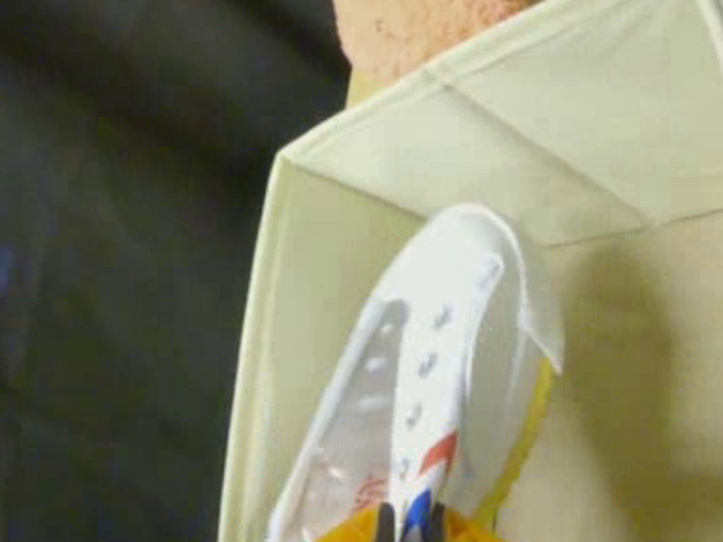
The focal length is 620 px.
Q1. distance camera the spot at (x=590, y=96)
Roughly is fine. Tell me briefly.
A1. Somewhere near 18 cm.

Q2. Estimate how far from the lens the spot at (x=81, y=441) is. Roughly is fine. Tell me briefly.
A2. 53 cm or so.

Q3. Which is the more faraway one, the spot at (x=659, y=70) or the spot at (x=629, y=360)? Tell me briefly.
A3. My answer is the spot at (x=629, y=360).

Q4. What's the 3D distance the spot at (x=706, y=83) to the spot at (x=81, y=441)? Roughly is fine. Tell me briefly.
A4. 59 cm

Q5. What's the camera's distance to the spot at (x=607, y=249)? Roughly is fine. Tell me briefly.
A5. About 29 cm from the camera.

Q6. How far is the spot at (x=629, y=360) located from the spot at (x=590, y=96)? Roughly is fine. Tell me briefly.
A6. Just about 15 cm.

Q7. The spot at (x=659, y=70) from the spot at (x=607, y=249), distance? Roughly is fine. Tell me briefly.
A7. Just about 15 cm.

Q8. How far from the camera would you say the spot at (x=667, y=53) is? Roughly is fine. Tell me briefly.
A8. Its depth is about 15 cm.

